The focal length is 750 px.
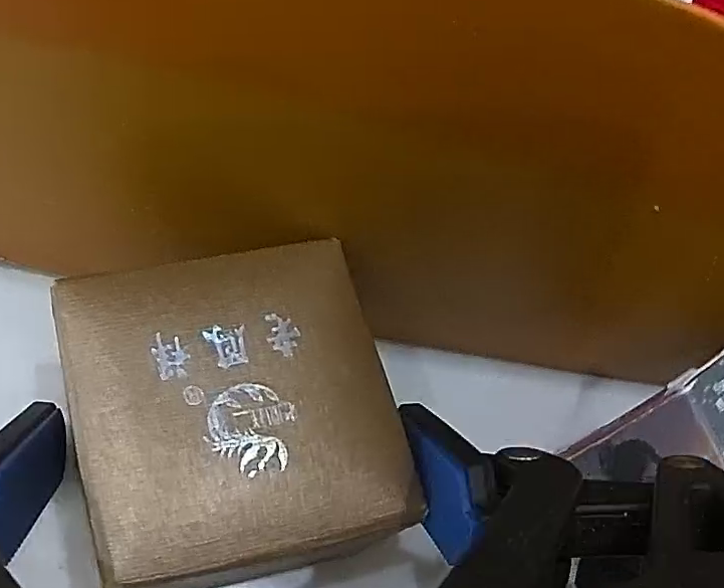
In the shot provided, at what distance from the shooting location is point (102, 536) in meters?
0.107

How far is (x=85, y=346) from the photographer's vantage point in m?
0.118

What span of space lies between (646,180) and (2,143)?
0.118 meters

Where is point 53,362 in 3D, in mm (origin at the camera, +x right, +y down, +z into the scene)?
(-70, 17, 162)

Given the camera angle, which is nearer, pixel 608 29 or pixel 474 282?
pixel 608 29

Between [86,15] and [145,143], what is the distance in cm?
2.9

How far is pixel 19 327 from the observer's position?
163 mm

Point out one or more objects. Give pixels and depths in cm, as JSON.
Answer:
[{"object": "brown gift box", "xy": [229, 416], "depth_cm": 11.9}, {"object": "big orange box", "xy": [380, 135], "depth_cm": 12.1}]

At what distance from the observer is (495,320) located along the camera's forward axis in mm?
175

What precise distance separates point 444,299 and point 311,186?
0.048 metres

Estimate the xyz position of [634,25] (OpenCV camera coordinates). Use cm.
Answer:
(4.0, -3.7, 9.8)

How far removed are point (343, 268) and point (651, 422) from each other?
0.075 m

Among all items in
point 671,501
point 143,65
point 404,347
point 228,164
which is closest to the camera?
point 671,501

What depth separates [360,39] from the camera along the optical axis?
0.340ft

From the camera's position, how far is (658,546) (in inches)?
3.06

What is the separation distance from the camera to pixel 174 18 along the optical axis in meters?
0.100

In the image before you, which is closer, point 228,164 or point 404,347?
point 228,164

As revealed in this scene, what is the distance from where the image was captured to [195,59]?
10.7 centimetres
